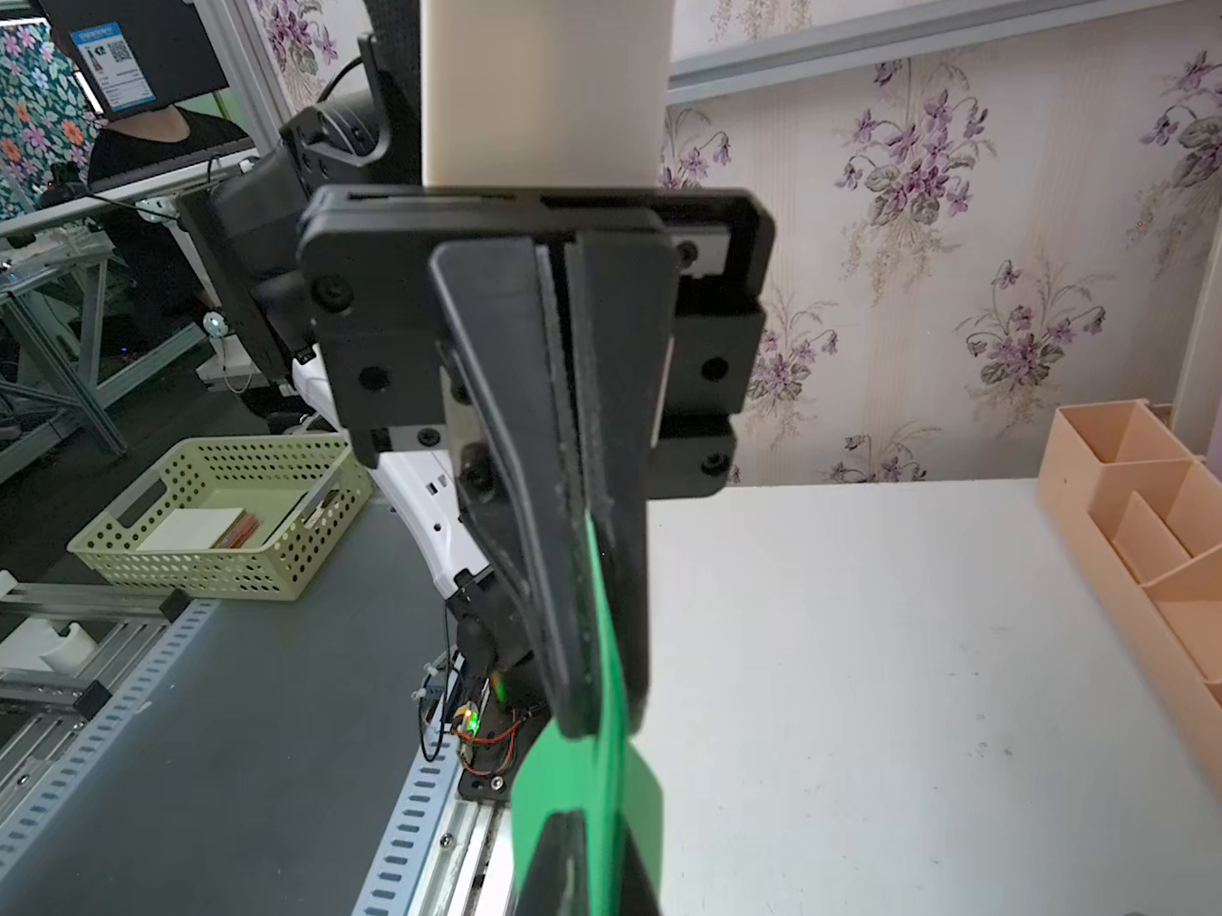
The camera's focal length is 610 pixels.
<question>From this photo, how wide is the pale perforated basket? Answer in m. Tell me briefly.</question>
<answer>The estimated width of the pale perforated basket is 0.318 metres.</answer>
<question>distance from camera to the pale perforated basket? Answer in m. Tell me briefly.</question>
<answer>The pale perforated basket lies at roughly 0.664 metres from the camera.</answer>
